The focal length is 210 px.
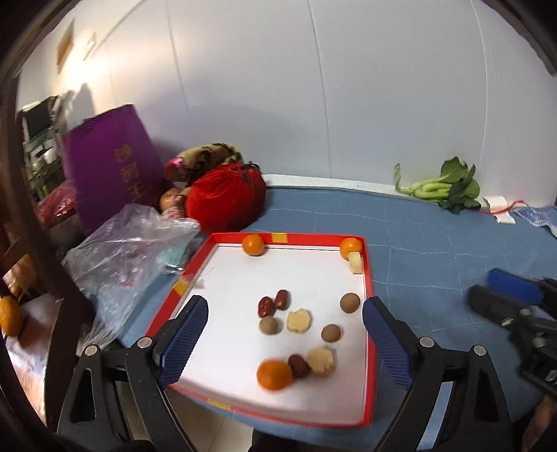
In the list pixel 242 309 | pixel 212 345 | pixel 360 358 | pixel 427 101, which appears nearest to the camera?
pixel 360 358

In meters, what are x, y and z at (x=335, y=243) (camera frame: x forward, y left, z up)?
(0.332, -0.082, -0.007)

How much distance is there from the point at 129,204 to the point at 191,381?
390mm

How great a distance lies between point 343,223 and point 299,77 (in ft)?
1.092

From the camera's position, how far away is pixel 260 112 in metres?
0.451

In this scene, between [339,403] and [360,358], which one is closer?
[339,403]

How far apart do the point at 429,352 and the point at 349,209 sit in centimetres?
37.1

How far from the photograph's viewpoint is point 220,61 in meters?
0.376

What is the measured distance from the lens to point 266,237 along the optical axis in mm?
354

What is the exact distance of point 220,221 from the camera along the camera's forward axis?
389mm

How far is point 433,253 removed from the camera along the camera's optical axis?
29.4 centimetres

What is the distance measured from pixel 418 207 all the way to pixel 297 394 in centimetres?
41.4

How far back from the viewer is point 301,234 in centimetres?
34.0

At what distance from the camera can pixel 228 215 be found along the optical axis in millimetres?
386

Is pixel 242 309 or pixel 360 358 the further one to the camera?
pixel 242 309

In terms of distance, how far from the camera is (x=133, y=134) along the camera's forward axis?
36.3cm

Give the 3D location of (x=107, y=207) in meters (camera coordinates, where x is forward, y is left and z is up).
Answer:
(0.358, 0.401, 0.073)

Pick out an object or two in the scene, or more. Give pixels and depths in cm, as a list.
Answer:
- dark red date (298,365): 18.5 cm
- pale lumps (298,320): 22.9 cm
- red tray (369,278): 25.4 cm
